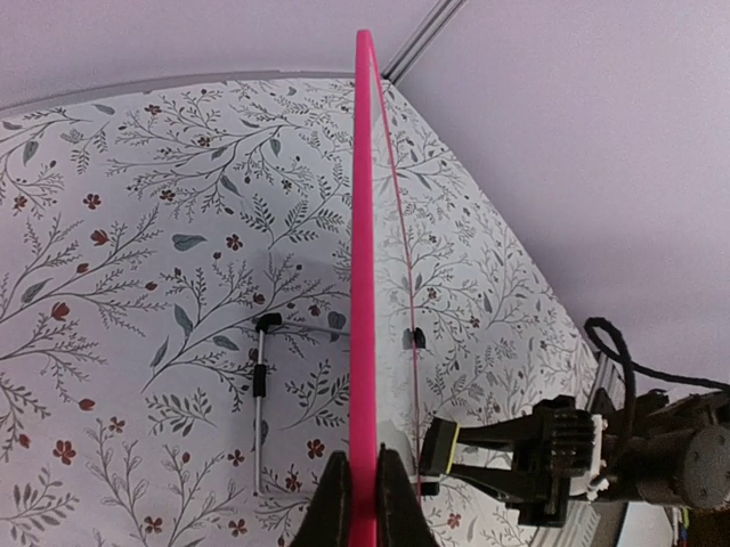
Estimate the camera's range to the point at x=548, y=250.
Approximately 0.690 metres.
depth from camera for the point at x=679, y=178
About 0.488 metres from the camera.
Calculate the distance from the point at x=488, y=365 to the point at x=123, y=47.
Best guess: 0.583 metres.
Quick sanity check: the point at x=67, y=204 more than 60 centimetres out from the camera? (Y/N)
N.
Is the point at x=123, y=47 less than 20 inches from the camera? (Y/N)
Y.
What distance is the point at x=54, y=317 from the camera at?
Maybe 0.229 metres.
